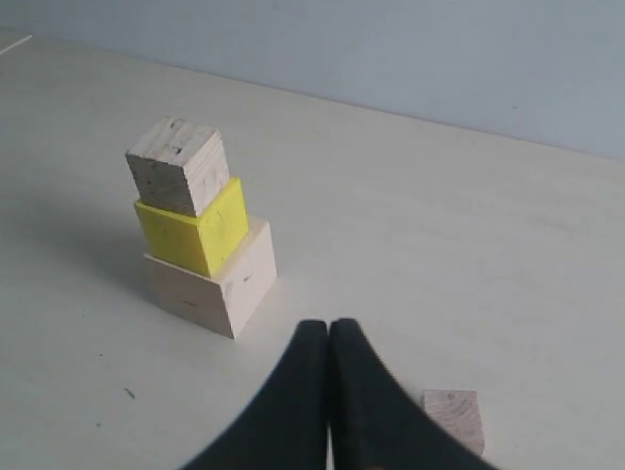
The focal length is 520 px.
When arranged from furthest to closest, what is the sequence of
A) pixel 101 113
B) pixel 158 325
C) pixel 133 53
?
1. pixel 133 53
2. pixel 101 113
3. pixel 158 325

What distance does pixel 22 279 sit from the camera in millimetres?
545

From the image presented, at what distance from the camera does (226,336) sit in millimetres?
483

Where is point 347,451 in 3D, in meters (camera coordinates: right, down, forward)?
(0.005, 0.031, 0.076)

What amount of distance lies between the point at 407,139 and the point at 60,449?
1.650ft

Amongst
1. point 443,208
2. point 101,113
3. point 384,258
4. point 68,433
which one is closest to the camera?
point 68,433

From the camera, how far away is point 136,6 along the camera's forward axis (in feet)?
2.635

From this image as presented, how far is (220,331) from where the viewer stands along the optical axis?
1.588 feet

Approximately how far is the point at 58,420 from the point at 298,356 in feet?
1.367

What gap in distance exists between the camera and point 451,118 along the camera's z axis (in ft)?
2.262

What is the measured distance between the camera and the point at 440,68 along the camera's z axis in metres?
0.648

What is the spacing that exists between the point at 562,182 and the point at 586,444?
0.311 m

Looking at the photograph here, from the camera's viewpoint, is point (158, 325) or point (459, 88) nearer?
point (158, 325)

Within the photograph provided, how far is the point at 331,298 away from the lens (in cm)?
50.7

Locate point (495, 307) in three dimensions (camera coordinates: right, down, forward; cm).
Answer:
(17.0, 6.7, 49.0)

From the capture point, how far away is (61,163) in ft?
2.220

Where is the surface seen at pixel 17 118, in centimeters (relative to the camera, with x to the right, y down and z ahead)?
(-41.9, -16.6, 75.5)

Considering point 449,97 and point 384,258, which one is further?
point 449,97

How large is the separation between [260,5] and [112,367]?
49.6 centimetres

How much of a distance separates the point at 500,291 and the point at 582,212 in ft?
0.506

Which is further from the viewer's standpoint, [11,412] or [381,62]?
[381,62]

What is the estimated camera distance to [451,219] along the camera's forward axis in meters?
0.573

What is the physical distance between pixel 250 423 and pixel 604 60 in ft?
2.025
